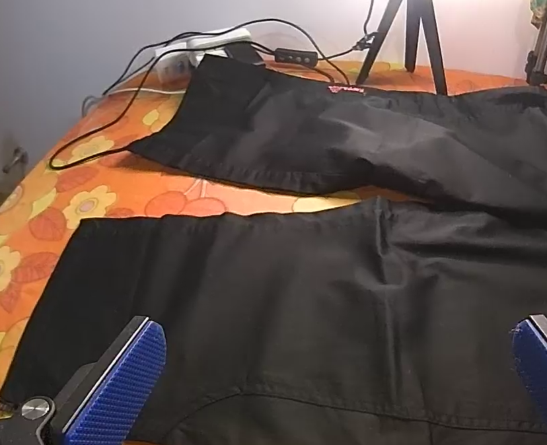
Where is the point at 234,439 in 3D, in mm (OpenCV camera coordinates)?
(-26, 121, 210)

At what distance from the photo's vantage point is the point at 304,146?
398 mm

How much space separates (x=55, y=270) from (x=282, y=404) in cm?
23.0

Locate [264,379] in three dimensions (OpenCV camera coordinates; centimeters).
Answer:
(-0.8, 9.4, 23.7)

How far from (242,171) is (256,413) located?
0.235 m

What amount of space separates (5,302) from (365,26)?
566mm

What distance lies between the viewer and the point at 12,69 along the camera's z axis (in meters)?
0.731

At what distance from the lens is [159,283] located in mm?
301

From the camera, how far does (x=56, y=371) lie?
0.251m

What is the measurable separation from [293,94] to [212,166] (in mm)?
153

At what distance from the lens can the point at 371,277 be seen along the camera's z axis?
279 mm

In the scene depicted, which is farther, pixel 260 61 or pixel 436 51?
pixel 260 61

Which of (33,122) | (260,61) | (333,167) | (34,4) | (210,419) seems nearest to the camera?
(210,419)

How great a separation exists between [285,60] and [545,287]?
1.557ft

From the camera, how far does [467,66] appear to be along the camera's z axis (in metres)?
0.543

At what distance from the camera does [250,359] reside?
248 millimetres

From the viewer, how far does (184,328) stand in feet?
0.877

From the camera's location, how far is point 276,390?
9.06 inches

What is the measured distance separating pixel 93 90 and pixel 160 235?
0.535 m

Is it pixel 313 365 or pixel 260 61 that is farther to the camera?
pixel 260 61

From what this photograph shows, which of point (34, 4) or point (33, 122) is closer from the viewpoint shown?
point (34, 4)

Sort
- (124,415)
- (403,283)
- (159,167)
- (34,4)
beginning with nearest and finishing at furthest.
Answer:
(124,415), (403,283), (159,167), (34,4)

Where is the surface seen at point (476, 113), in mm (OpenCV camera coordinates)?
(193, -105, 354)
